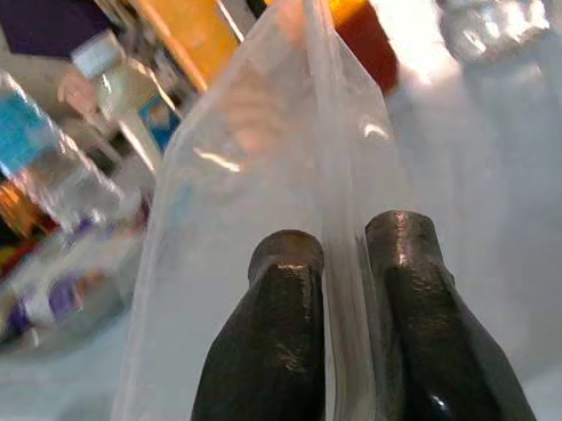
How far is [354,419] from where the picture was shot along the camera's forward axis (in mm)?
81

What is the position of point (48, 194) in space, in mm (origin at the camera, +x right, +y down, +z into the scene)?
(-214, -15, 434)

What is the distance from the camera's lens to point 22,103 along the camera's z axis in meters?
0.429

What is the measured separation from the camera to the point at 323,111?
0.118 m

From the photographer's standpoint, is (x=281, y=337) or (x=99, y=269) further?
(x=99, y=269)

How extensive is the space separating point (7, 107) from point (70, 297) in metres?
0.210

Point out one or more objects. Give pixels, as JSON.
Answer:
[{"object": "clear plastic container", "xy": [270, 177]}]

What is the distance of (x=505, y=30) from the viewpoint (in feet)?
0.859

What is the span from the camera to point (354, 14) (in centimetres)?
30.1

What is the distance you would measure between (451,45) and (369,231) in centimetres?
23.7

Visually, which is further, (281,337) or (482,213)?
(482,213)

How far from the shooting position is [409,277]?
0.073 metres

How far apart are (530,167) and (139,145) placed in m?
0.309

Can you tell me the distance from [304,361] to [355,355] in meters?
0.025

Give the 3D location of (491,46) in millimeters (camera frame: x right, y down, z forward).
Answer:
(126, -98, 270)

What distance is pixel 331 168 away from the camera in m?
0.106

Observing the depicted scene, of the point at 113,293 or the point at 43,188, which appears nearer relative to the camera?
the point at 113,293

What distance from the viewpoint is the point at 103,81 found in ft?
1.251
